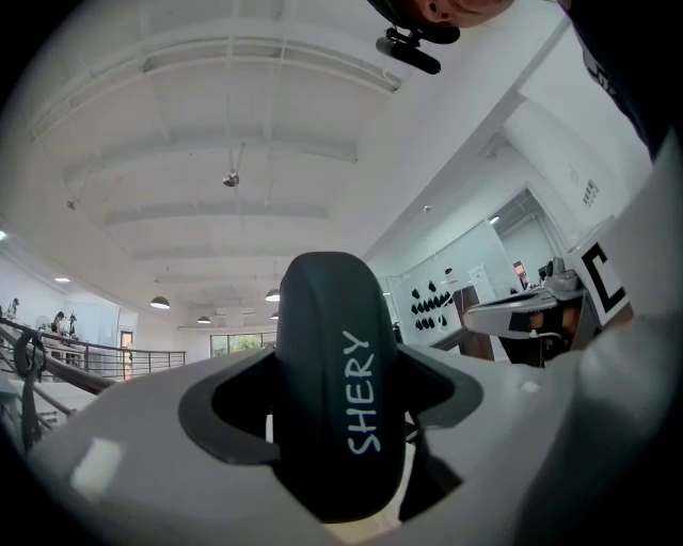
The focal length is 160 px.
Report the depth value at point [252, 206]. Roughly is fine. 296 centimetres.
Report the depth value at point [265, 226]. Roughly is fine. 354 centimetres.
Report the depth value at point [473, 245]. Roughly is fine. 244 centimetres.
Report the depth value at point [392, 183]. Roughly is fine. 164 centimetres.
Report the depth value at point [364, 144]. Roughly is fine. 207 centimetres.
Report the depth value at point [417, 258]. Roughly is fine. 367 centimetres.
